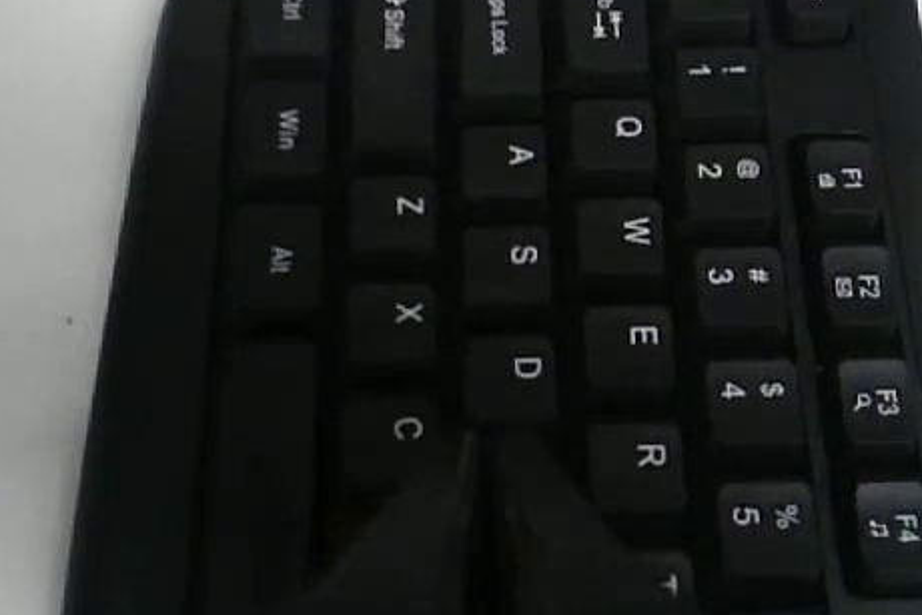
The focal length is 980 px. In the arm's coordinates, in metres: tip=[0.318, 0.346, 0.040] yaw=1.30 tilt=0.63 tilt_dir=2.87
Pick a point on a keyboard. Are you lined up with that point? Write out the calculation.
Keyboard: pixel (608, 197)
Going straight down, the gripper lands at: (477, 550)
Error right in the image ~ 0.022 m
Error up in the image ~ 0.059 m
Image right, in the arm's axes = (cos(yaw), sin(yaw)) = (cos(1.30), sin(1.30)) = (0.267, 0.964)
Image up, in the arm's axes = (-sin(yaw), cos(yaw)) = (-0.964, 0.267)
Move = error right * image right + error up * image up = 0.022 * (0.267, 0.964) + 0.059 * (-0.964, 0.267) = (-0.051, 0.037) m
Target = tip + move = (0.318, 0.346) + (-0.051, 0.037) = (0.267, 0.383) m
Distance to move = sqrt((-0.051)**2 + 0.037**2) = 0.063 m
Lined up (within 0.02 m)? 0.063 >= 0.02, so no
